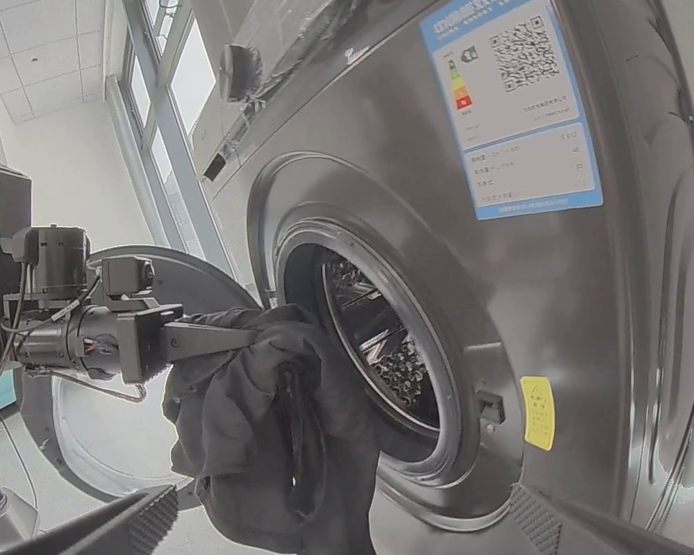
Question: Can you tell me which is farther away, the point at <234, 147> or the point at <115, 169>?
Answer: Looks like the point at <115, 169>.

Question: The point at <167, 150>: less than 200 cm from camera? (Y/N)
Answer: N

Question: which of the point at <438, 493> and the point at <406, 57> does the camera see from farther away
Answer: The farther one is the point at <438, 493>.

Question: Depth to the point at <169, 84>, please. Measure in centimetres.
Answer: Estimated at 243 cm.

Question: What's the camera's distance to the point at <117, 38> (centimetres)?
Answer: 262 cm, roughly.

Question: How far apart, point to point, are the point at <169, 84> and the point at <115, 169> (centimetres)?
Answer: I get 136 cm.

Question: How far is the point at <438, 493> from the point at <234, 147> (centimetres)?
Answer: It's about 47 cm.

